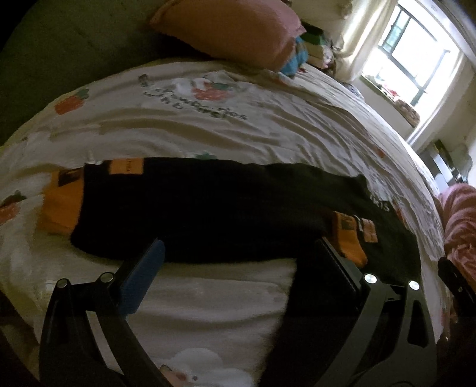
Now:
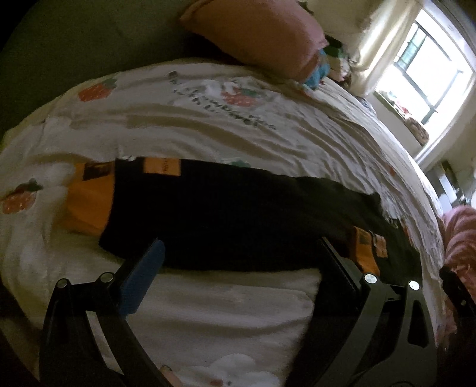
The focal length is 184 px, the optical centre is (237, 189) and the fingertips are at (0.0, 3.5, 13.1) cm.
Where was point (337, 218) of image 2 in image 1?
[314, 204]
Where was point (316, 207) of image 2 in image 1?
[288, 194]
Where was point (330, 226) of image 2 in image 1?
[305, 213]
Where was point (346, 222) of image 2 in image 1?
[324, 207]
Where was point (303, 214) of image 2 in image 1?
[272, 201]
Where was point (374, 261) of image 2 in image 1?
[360, 248]
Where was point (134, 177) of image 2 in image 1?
[103, 179]
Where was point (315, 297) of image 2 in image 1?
[289, 289]
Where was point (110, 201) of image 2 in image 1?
[79, 203]
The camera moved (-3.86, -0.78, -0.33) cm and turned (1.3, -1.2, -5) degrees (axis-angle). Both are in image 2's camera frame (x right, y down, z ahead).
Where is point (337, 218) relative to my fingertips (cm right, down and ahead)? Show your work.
Same point in image 1: (314, 204)
Lens distortion: too large to triangulate
Depth ≈ 24.6 cm
Right of the camera ≈ 15.1 cm
Down from the camera ≈ 4.3 cm
From the fingertips = (right, down, depth) - fingertips = (15.1, 4.3, 24.6) - (0.0, 3.5, 13.1) = (15.1, 0.8, 11.5) cm
Between the fingers? no
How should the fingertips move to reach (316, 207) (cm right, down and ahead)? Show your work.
Same point in image 1: (288, 194)
Lens distortion: too large to triangulate
Depth ≈ 24.1 cm
Right of the camera ≈ 11.1 cm
Down from the camera ≈ 2.5 cm
From the fingertips = (right, down, depth) - fingertips = (11.1, 2.5, 24.1) - (0.0, 3.5, 13.1) = (11.1, -1.0, 11.0) cm
Between the fingers? no
